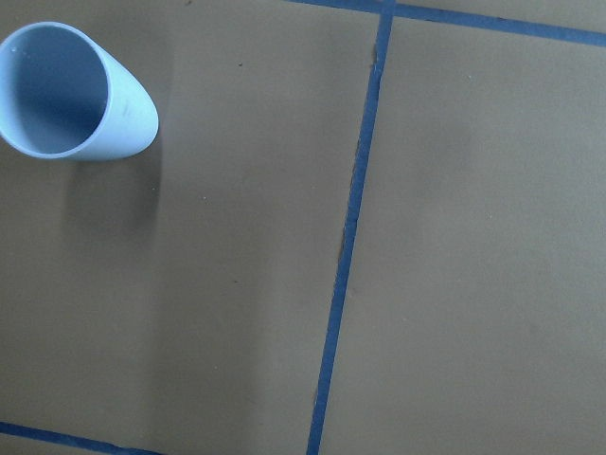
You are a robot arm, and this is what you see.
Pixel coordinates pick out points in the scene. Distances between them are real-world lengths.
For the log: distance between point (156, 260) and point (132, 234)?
about 0.030 m
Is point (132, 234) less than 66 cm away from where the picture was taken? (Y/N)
Y
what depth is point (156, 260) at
about 0.365 m
